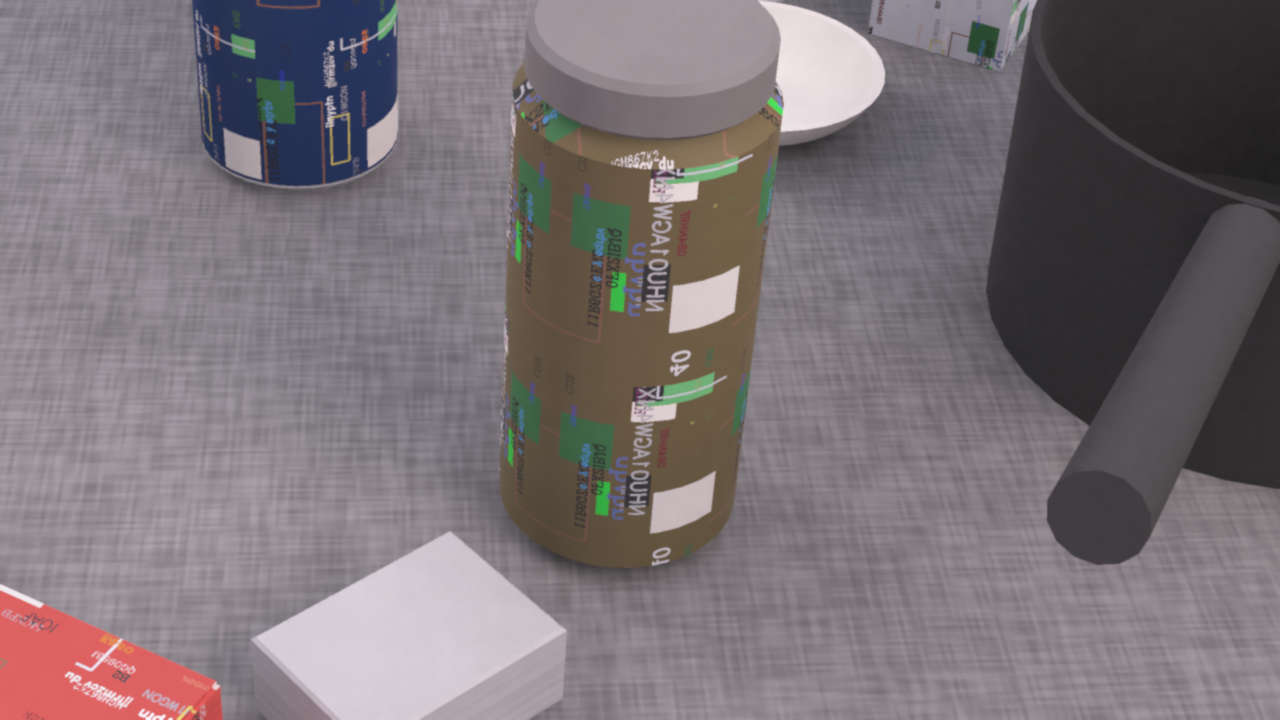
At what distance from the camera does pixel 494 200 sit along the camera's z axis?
0.72 metres

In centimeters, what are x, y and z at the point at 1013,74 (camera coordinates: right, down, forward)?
(14.0, -10.7, 80.8)

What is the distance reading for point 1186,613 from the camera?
58.9 centimetres

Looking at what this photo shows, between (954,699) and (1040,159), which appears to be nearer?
(954,699)

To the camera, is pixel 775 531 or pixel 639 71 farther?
pixel 775 531

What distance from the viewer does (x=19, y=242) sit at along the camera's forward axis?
686mm

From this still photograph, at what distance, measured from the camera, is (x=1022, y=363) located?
2.189 feet

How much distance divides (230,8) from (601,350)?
0.21m

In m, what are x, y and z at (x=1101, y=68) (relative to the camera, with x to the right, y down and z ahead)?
(0.153, -0.097, 0.716)

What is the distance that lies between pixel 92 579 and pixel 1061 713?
0.26 metres

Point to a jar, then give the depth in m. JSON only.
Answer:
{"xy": [634, 270], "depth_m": 0.518}

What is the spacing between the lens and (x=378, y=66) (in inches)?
27.63

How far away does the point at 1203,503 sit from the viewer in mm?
625

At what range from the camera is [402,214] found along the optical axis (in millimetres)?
711

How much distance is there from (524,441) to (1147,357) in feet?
0.55

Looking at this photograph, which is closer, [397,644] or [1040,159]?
[397,644]

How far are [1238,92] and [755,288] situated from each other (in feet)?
0.88

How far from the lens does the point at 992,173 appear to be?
0.75 metres
